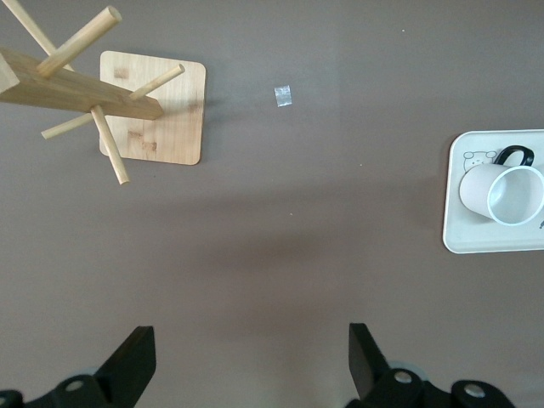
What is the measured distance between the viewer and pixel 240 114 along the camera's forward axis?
536 millimetres

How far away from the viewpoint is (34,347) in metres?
0.608

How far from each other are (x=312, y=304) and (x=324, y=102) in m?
0.363

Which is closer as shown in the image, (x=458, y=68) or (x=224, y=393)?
(x=458, y=68)

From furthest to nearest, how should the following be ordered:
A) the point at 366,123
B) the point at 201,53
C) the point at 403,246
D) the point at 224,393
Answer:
the point at 224,393 > the point at 403,246 > the point at 366,123 > the point at 201,53

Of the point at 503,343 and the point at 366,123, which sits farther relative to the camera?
the point at 503,343

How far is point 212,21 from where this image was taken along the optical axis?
0.504m

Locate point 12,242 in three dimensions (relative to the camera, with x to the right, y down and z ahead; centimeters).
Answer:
(-45.3, 6.0, 56.3)

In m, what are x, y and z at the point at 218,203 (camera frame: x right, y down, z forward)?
(-0.096, -0.007, 0.566)

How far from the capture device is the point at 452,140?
563 millimetres

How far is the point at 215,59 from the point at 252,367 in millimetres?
562

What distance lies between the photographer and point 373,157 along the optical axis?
563mm

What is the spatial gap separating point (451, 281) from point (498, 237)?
117 mm

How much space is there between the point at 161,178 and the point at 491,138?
57.0cm

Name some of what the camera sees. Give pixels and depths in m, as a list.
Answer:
- cup [507, 193]: 0.583 m

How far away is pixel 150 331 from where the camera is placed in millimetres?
151

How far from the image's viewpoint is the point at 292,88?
532mm

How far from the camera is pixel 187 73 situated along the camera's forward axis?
1.683 ft
